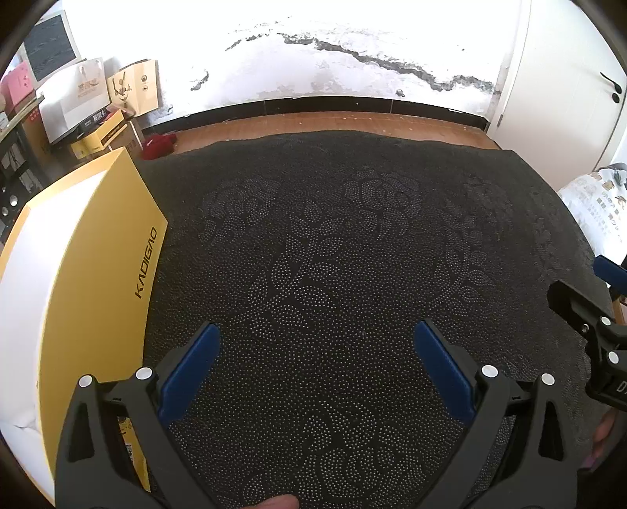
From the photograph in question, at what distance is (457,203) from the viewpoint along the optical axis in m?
0.252

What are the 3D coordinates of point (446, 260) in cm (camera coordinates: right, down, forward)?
(12.7, 0.7, 20.8)

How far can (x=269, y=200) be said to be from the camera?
0.249 m

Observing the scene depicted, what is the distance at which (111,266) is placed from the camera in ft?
0.435

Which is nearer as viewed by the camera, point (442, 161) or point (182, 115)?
point (442, 161)

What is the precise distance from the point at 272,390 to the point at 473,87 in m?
1.924

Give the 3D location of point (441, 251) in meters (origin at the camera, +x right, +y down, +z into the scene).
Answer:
(0.125, -0.002, 0.213)

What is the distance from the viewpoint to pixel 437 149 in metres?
0.318

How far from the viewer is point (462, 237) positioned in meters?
0.223

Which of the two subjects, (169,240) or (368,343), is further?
(169,240)

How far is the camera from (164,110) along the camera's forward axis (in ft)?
3.671

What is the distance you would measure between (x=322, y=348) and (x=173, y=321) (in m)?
0.129

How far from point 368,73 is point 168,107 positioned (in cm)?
126.4

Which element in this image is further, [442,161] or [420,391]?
[442,161]

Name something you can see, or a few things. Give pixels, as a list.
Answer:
- white door (568, 78)

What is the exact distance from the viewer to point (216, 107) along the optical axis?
47.13 inches

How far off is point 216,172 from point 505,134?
182.8cm

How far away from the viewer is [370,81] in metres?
1.148
